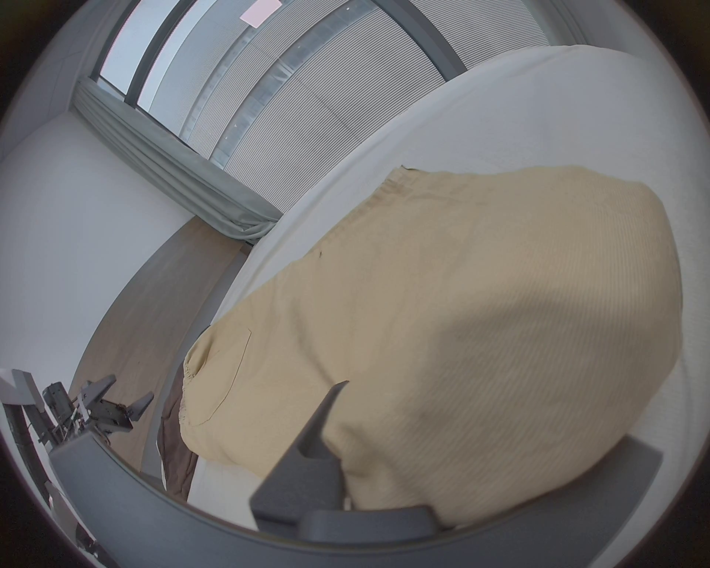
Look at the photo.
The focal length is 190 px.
How far from the camera would you say pixel <184, 323> is?
A) 2897 millimetres
B) 719 millimetres
C) 1443 millimetres
D) 358 millimetres
-> B)
Distance of pixel <433, 135> from the lens?
A) 215 millimetres
B) 468 millimetres
-> A)
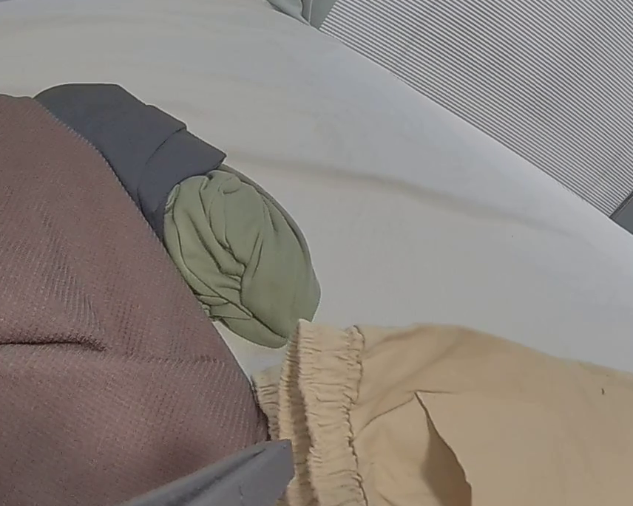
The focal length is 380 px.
How far from the camera would you say pixel <576, 358> is?
A) 223 millimetres
B) 143 millimetres
C) 91 millimetres
D) 348 millimetres
-> D)
Distance of pixel <353, 128> from the lens?
A) 343 millimetres
B) 545 millimetres
-> B)
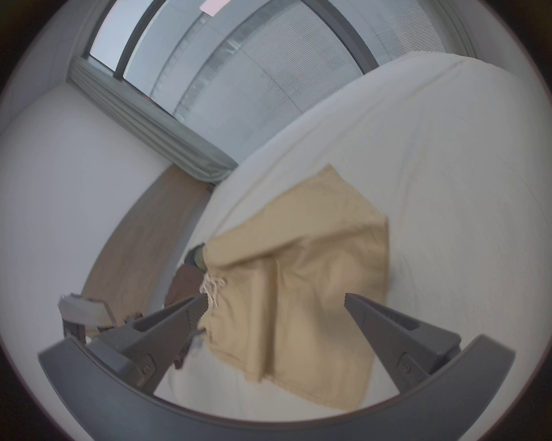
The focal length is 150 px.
How far from the camera would you say pixel <212, 316> is?
A) 112 millimetres
B) 331 millimetres
C) 193 millimetres
-> B)
Distance of pixel <365, 319> from the lens?
A) 233 millimetres
B) 436 millimetres
C) 67 millimetres
D) 124 millimetres
-> C)
